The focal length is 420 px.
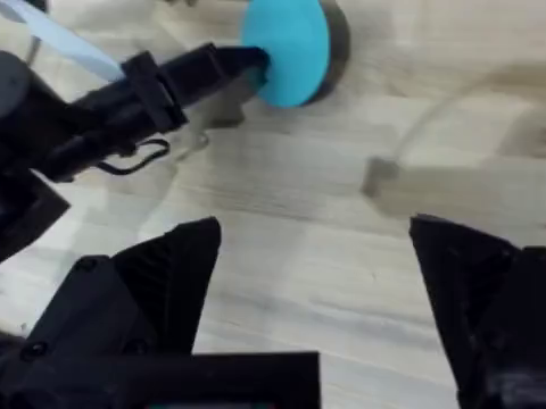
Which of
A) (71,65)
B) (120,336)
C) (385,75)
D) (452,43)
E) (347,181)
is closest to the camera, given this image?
(120,336)

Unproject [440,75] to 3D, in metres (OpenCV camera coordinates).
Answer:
(0.154, -0.119, 0.367)

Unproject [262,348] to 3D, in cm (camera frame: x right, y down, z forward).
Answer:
(-1.2, 16.9, 49.5)

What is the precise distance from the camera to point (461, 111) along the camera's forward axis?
0.365 metres

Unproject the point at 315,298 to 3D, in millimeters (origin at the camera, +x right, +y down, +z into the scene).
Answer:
(47, 103, 456)

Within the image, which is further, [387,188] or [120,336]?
[387,188]

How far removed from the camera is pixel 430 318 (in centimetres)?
40.9

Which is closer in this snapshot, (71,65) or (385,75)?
(385,75)

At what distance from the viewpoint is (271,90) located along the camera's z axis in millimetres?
421

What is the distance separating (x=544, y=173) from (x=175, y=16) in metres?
0.405

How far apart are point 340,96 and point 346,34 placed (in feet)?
0.190

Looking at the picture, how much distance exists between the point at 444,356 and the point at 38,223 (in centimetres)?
39.8

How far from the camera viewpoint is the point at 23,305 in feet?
2.118

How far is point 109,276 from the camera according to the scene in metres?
0.145

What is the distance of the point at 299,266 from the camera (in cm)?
45.7

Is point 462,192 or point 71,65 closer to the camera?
point 462,192

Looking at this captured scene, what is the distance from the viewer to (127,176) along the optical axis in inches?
20.80

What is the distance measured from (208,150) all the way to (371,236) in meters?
0.205

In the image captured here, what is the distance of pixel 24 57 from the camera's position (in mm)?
558

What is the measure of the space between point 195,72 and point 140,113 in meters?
0.060

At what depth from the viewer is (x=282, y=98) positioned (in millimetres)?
415

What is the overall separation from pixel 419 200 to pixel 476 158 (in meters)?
0.065

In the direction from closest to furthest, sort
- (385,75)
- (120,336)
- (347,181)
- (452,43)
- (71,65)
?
(120,336) → (452,43) → (385,75) → (347,181) → (71,65)
